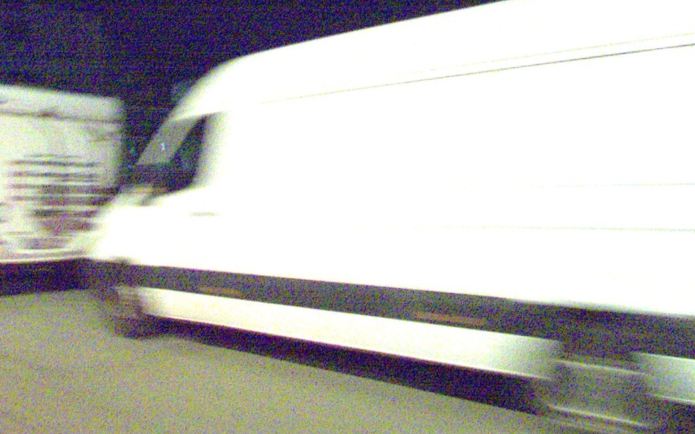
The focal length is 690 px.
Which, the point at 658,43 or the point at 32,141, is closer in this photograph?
the point at 658,43

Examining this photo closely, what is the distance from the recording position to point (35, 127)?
8672 millimetres

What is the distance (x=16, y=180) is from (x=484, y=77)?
21.0 feet

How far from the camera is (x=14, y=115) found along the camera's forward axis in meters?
8.57

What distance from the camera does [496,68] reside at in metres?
4.25

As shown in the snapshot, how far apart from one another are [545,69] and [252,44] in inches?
93.7

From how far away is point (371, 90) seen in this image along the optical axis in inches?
190

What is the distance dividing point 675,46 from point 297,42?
8.93ft

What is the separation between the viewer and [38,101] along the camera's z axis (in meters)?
8.83

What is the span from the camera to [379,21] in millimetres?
4857

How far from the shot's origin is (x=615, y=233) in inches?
150

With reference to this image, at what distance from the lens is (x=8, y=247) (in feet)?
27.9

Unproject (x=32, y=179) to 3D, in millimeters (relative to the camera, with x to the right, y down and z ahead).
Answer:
(-4156, -480, 8762)

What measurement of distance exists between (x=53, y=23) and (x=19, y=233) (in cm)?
5310

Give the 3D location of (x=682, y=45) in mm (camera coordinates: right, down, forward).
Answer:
(1710, -865, 3676)

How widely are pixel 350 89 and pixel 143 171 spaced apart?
2.21m

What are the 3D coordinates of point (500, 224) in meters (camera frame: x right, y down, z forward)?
(0.89, 0.03, 4.17)

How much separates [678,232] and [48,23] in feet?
196

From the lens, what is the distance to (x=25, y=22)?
5316cm
